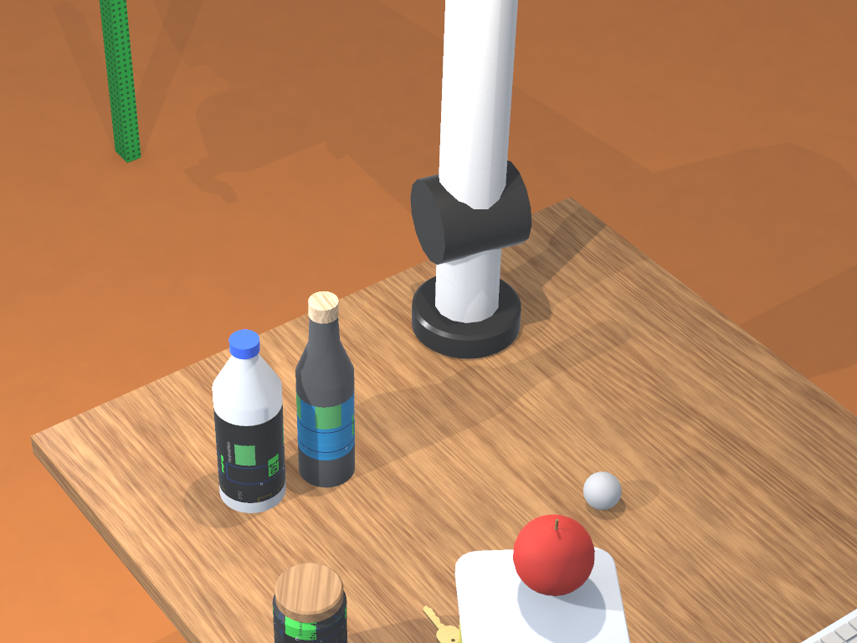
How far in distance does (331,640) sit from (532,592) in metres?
0.284

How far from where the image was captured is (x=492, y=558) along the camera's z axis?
1.560 m

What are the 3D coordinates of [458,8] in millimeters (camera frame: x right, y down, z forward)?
(30, -313, 1900)

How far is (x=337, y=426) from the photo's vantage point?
1.951 m

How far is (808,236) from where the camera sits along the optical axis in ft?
11.184

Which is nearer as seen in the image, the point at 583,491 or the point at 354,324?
the point at 583,491

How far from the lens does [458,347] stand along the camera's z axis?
7.055 feet

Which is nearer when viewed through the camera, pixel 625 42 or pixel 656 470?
pixel 656 470

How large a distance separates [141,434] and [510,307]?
447 millimetres

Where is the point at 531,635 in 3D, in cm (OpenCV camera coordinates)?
(8.2, 24.7, 149.8)

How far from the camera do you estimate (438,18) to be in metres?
3.955

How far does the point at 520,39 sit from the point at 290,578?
7.620ft

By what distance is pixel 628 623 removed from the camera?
1.869m

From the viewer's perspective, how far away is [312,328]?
6.193ft

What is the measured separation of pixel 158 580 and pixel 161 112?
1.905m

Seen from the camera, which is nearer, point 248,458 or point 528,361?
point 248,458

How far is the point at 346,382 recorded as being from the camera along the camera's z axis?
1923mm
